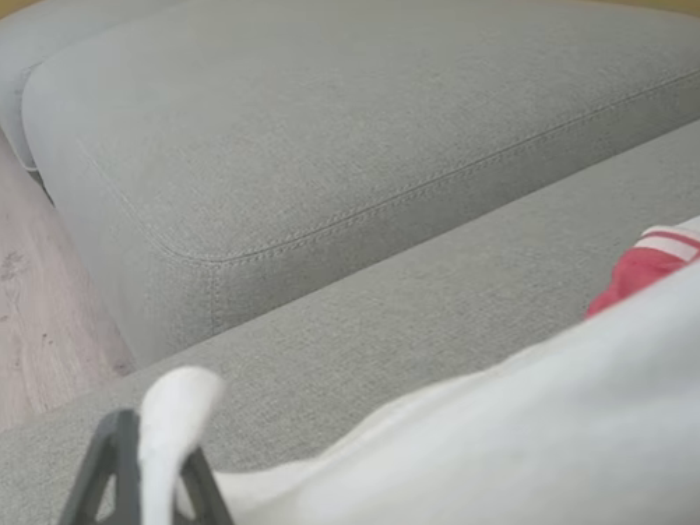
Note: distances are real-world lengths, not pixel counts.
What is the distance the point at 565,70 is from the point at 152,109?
0.41 meters

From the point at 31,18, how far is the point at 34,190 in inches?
20.54

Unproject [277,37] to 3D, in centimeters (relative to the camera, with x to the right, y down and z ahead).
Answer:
(-9.0, -26.7, 86.8)

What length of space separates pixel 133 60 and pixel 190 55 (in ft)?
0.43

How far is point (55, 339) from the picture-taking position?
1066 mm

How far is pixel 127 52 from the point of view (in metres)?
1.04

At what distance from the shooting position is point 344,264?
1.708 feet

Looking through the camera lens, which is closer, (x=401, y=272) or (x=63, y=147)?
(x=401, y=272)

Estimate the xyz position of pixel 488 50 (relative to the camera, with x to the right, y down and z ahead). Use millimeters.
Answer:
(112, -181, 689)

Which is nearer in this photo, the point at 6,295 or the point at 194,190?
the point at 194,190

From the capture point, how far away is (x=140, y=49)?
3.363 feet

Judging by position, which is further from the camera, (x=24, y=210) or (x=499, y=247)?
(x=24, y=210)

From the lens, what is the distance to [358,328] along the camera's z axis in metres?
0.33

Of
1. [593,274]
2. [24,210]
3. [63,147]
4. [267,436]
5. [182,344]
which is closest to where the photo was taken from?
[267,436]

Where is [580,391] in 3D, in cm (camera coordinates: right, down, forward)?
(3.3, 2.0, 11.3)

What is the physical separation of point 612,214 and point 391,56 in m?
0.39

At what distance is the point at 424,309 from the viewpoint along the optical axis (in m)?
0.33

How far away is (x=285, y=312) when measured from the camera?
14.21 inches

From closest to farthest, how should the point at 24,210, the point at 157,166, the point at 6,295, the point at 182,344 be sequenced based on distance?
the point at 182,344 < the point at 157,166 < the point at 6,295 < the point at 24,210

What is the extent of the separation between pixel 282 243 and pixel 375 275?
5.85 inches

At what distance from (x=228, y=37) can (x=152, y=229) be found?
44.4 centimetres

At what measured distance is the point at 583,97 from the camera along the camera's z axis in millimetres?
616

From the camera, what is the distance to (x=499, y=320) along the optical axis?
1.018 ft
